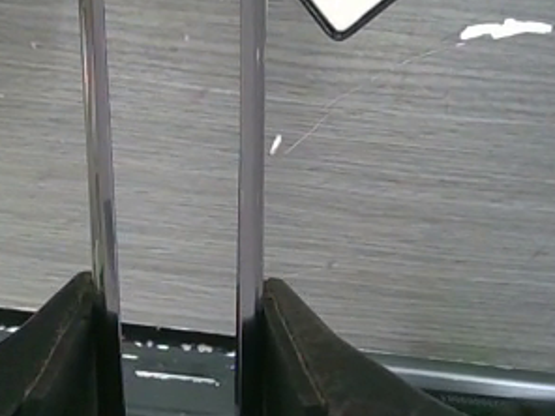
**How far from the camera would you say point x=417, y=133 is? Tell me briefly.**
Somewhere near 288 mm.

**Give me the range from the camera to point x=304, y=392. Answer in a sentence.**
It's roughly 89 mm from the lens.

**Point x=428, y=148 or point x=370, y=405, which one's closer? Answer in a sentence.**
Point x=370, y=405 is closer.

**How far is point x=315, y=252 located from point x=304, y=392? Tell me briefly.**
Looks like 223 mm.

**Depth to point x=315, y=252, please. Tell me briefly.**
312 mm or so.

